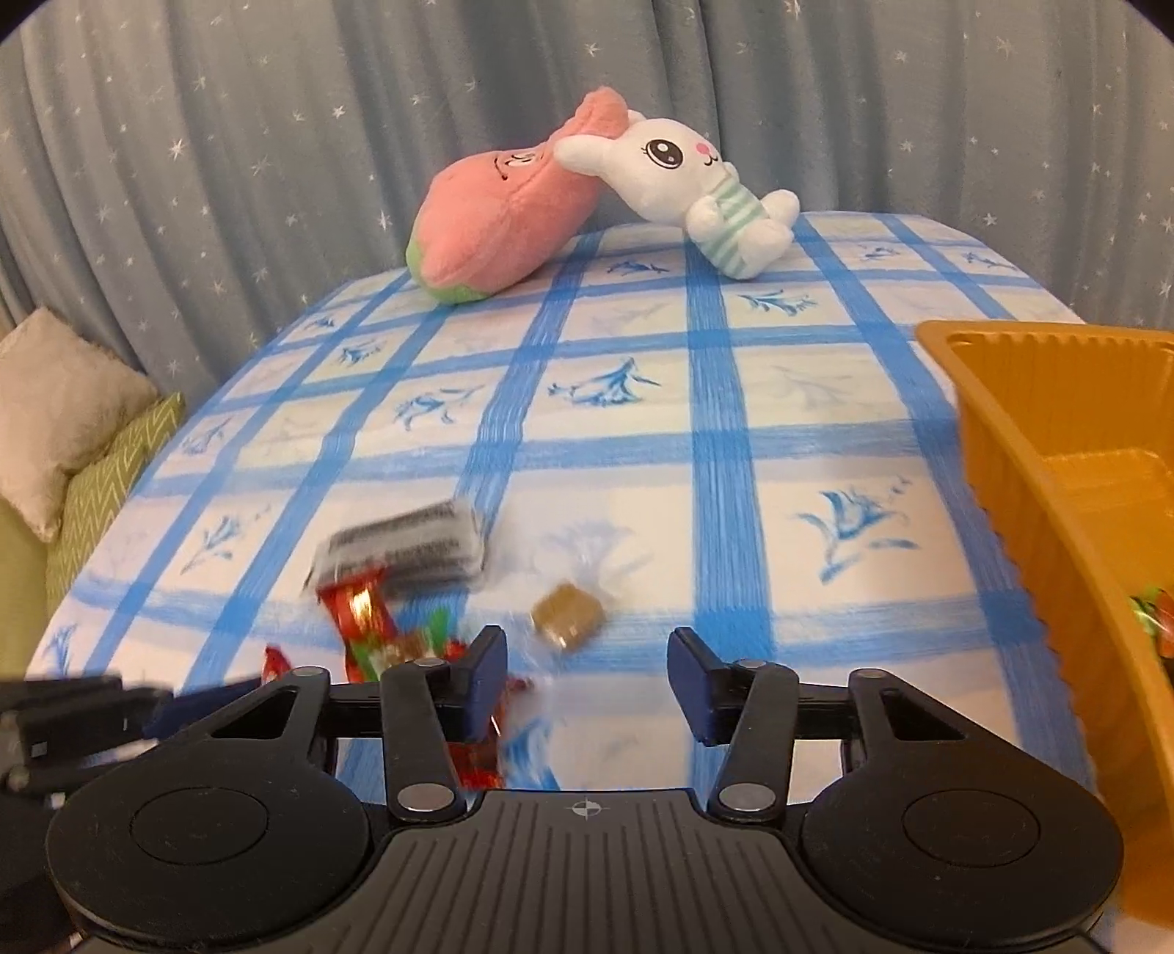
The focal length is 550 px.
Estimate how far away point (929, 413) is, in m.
0.24
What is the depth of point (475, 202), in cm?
38.7
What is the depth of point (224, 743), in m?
0.06
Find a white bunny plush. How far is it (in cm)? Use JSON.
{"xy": [674, 180], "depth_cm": 34.1}
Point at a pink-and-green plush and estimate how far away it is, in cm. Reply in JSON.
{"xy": [491, 216], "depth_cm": 38.6}
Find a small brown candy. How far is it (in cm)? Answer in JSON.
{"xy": [569, 614], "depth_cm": 19.2}
